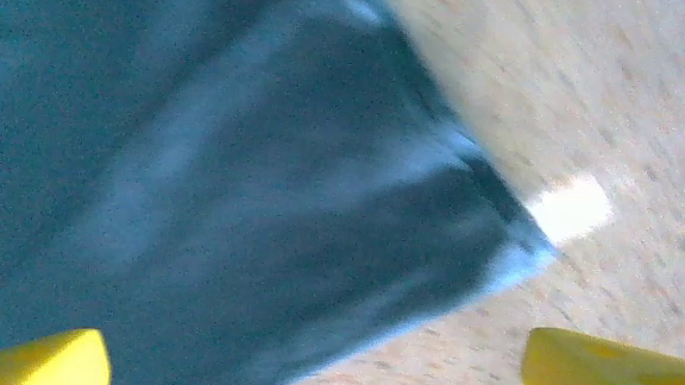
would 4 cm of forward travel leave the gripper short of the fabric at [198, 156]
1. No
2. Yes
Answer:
2. Yes
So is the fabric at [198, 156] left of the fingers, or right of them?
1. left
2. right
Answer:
1. left
